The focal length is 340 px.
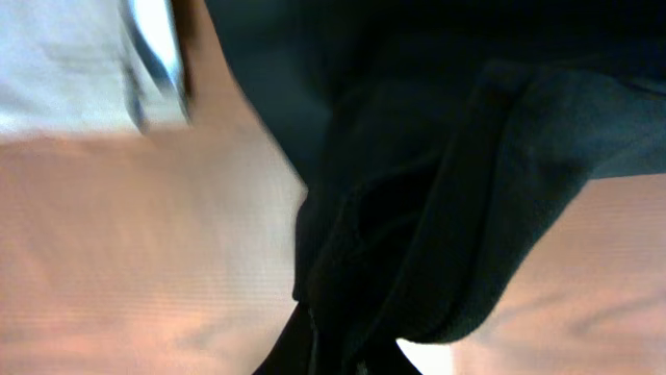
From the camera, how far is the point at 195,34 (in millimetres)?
245

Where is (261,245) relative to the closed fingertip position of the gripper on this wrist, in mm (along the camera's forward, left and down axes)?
(217, 67, 19)

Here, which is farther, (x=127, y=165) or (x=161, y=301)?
(x=161, y=301)

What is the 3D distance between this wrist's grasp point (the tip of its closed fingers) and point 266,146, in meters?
0.200

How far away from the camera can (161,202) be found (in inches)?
11.72

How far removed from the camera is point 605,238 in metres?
0.300

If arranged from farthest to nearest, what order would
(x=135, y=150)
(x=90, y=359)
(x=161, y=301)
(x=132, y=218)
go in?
(x=90, y=359), (x=161, y=301), (x=132, y=218), (x=135, y=150)

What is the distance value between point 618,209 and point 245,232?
0.328m

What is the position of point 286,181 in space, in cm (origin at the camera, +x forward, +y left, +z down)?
(28.7, 4.1, -0.6)

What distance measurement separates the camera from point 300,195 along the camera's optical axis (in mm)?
290

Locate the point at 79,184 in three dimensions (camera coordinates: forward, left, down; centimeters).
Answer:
(29.4, 22.5, -0.3)

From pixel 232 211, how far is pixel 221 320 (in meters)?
0.127

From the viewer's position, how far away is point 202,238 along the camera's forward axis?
311 mm

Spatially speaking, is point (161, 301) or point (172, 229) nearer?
point (172, 229)

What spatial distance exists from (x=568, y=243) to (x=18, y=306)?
1.794ft

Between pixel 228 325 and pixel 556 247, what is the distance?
12.89 inches

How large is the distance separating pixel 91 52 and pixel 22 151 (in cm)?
15.9

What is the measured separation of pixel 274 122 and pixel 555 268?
28.6 cm

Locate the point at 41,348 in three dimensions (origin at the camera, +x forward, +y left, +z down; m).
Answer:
(0.369, 0.324, 0.176)

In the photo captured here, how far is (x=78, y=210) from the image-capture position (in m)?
0.303

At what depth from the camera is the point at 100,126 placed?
23.4 centimetres

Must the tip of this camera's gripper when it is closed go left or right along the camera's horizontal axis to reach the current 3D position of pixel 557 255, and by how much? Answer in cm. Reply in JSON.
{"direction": "right", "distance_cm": 20.5}

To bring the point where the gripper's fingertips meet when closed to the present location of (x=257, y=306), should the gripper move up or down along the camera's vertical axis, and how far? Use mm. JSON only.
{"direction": "down", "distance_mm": 85}

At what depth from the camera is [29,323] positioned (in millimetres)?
356

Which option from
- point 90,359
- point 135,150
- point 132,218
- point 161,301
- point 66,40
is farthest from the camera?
point 90,359

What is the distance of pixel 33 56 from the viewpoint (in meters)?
0.200

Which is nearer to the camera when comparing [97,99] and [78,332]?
[97,99]
